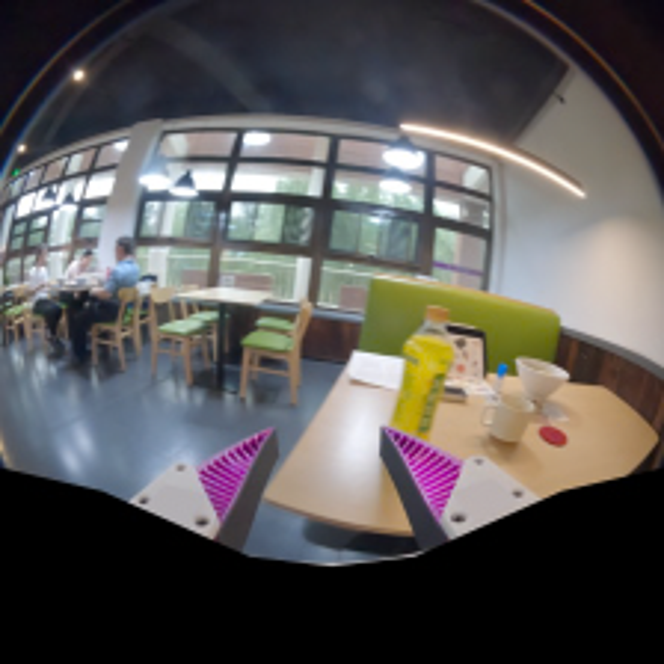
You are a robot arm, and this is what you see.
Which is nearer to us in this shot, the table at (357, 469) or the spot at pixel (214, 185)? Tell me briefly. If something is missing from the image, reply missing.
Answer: the table at (357, 469)
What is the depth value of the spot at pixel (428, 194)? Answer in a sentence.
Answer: It's about 2.93 meters away.
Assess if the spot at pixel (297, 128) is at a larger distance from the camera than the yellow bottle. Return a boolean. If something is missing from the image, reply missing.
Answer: True
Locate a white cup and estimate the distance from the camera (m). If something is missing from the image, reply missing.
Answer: (543, 389), 0.52 meters
